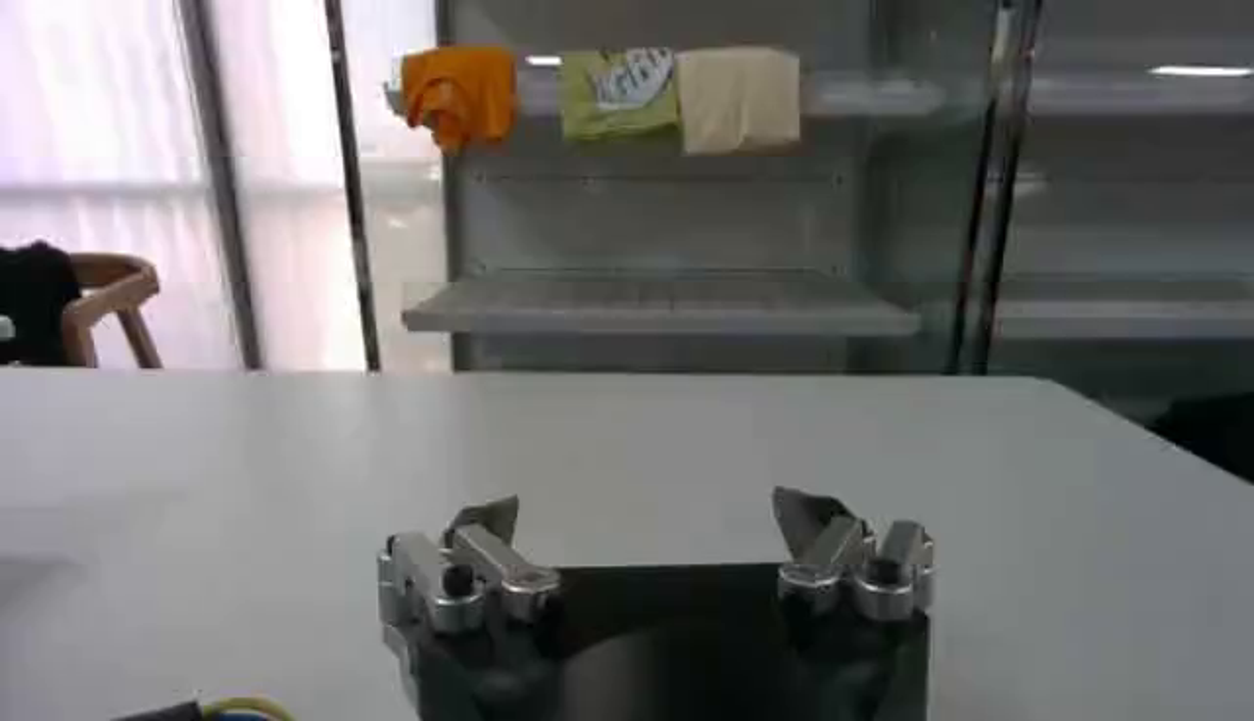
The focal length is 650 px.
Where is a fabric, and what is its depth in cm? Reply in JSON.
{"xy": [737, 81], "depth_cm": 101.5}
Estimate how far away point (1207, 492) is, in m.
0.383
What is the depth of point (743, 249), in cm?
145.2
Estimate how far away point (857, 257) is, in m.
1.425
